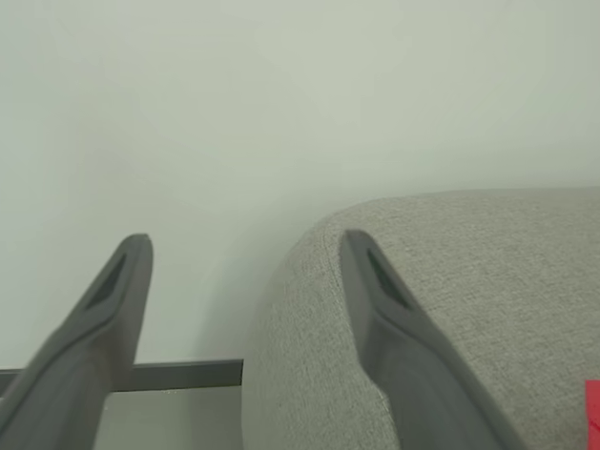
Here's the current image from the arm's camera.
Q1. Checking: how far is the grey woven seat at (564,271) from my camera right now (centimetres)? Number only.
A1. 26.3

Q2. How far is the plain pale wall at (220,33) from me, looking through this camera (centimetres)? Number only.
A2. 33.5

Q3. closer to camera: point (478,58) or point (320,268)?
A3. point (320,268)

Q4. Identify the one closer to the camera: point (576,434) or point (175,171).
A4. point (576,434)

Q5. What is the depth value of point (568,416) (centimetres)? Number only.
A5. 19.0

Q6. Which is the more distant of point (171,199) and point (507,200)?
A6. point (171,199)

